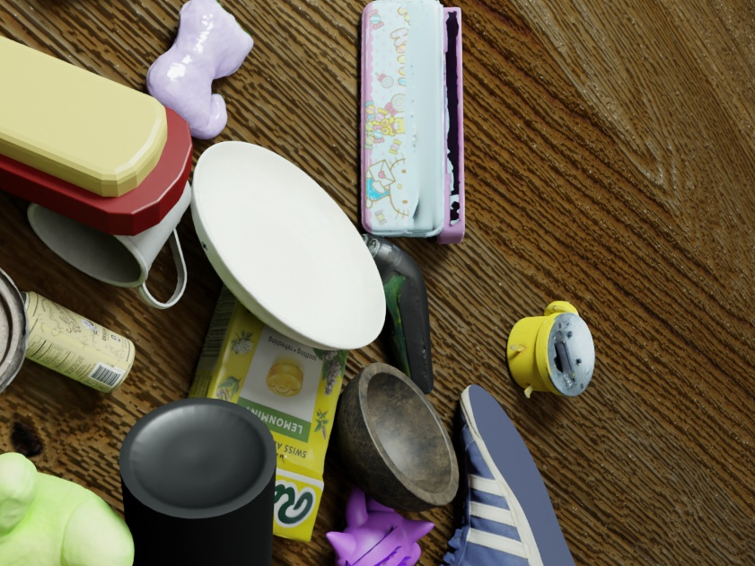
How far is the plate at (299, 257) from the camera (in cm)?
60.4
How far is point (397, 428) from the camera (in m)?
0.64
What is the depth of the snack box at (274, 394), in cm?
61.1
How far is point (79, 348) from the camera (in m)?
0.50
